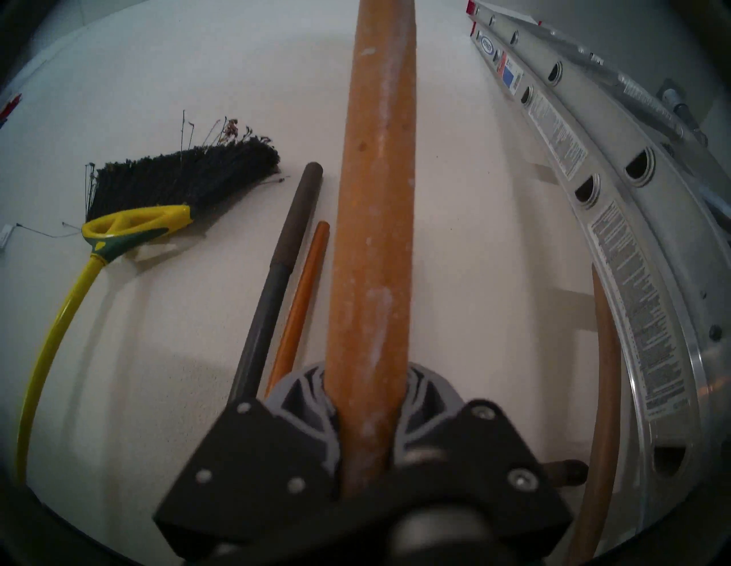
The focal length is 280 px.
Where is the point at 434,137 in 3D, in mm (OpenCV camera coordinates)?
(167, -319, 611)

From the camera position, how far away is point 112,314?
1.268 feet

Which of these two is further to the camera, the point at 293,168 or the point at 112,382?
the point at 293,168

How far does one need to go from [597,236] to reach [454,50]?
93.0cm

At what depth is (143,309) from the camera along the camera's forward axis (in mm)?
395

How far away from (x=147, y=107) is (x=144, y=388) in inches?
29.04

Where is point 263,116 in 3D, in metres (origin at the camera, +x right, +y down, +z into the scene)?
(-0.230, -0.378, 0.616)

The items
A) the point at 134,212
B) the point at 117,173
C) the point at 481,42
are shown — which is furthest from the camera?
the point at 481,42

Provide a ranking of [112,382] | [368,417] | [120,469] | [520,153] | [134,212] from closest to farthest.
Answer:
[368,417] < [120,469] < [112,382] < [134,212] < [520,153]

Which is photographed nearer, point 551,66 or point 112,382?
point 112,382

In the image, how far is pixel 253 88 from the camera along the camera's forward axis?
0.671m

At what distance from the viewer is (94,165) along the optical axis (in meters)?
0.527

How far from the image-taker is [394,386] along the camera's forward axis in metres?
0.089

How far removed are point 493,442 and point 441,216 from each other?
0.482 metres

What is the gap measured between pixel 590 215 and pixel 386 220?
0.338 meters

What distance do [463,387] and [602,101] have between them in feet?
1.414

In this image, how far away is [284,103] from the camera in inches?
25.32

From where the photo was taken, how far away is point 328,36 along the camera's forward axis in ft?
2.757

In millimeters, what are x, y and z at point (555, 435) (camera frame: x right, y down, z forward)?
(279, 228, 348)

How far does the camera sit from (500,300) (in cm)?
43.8

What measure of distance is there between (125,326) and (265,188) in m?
0.334

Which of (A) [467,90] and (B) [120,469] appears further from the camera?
(A) [467,90]

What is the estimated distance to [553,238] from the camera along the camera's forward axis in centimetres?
50.2
